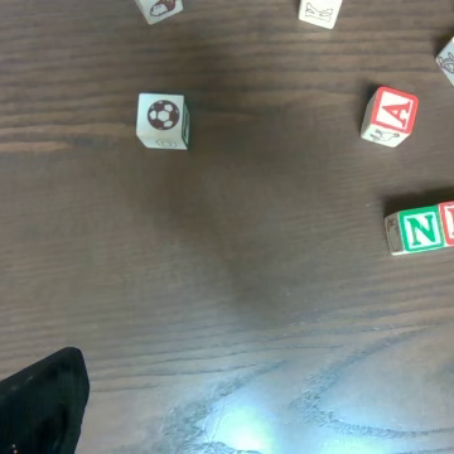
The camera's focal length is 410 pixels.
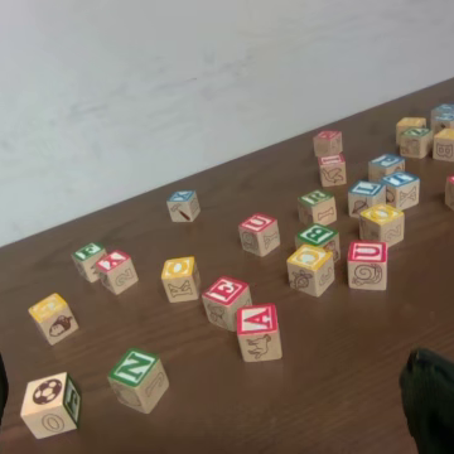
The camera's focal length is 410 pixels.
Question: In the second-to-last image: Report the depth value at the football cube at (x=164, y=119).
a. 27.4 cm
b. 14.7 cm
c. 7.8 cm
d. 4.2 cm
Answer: a.

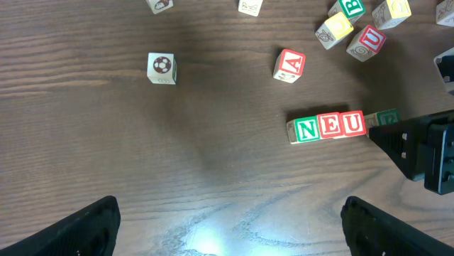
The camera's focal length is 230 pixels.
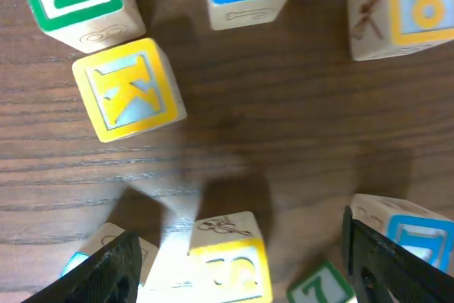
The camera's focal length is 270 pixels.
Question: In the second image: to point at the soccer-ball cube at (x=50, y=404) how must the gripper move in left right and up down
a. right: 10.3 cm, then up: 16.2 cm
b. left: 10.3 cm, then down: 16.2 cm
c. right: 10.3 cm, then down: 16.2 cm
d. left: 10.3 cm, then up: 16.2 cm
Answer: b.

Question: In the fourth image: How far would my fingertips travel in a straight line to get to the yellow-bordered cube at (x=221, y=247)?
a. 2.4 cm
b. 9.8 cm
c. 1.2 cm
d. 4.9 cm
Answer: c.

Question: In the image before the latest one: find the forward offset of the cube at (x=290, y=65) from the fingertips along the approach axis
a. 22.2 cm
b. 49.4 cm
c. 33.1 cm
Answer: a.

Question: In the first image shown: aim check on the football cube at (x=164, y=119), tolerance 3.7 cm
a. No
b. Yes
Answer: a.

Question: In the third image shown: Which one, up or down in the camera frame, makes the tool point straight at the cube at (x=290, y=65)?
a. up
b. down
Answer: a.

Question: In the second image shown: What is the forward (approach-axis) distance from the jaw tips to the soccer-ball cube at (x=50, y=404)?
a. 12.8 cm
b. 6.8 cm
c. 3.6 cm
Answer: a.

